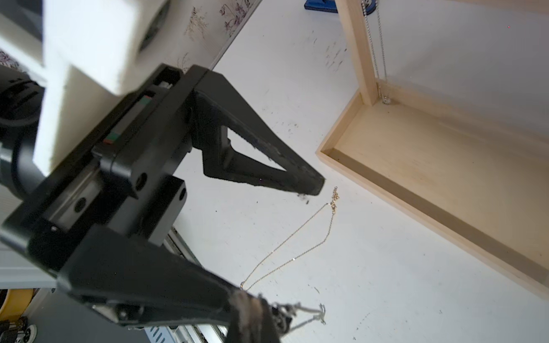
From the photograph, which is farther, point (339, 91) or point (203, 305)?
point (339, 91)

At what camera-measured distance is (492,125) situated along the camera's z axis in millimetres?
410

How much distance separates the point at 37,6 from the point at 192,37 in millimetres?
727

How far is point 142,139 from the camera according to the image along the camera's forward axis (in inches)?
4.35

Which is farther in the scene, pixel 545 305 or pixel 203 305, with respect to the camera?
pixel 545 305

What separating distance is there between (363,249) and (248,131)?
34.5 cm

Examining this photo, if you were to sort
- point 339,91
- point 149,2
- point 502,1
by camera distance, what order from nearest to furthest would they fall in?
1. point 149,2
2. point 502,1
3. point 339,91

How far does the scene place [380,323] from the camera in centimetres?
39.5

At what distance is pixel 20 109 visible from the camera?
116mm

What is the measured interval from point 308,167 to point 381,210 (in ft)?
1.064

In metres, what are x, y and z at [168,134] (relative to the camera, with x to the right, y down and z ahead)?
(-0.049, -0.016, 0.124)

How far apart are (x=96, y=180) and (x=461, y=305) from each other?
1.376 ft

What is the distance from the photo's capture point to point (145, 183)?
0.118 meters

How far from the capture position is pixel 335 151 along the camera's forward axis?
1.609 feet

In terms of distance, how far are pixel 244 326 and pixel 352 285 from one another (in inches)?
14.79

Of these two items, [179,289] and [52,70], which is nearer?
[52,70]

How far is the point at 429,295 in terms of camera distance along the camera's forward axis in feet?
1.266

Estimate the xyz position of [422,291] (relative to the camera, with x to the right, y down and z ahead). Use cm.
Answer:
(18.5, 14.1, 38.9)

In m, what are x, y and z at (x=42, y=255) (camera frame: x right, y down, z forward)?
(-0.081, 0.027, 0.092)

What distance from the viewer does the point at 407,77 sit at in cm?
48.6

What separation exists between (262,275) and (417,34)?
1.524ft

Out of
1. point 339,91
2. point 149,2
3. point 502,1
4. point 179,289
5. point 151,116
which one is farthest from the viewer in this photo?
point 339,91

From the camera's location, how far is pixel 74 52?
58mm
